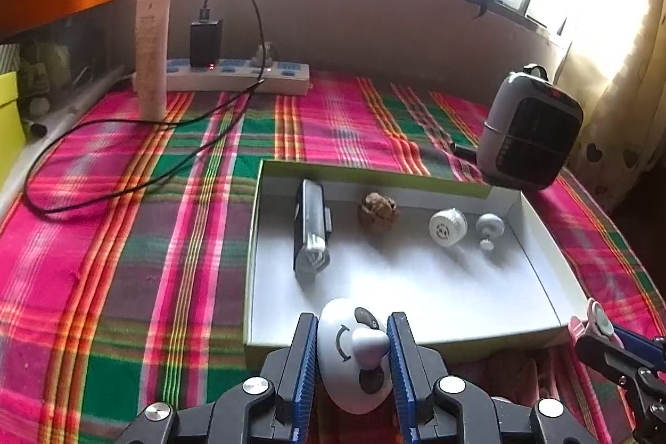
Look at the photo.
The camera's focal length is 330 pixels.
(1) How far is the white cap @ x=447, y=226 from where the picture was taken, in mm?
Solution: 245 millimeters.
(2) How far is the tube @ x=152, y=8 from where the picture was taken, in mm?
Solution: 219 millimeters.
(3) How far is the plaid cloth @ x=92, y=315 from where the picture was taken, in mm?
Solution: 151 millimeters.
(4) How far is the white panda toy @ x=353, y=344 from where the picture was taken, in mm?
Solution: 109 millimeters.
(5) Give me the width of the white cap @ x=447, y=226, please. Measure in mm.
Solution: 31 millimeters.
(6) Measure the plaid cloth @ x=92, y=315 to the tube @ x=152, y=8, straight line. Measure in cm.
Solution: 28.5 centimeters.
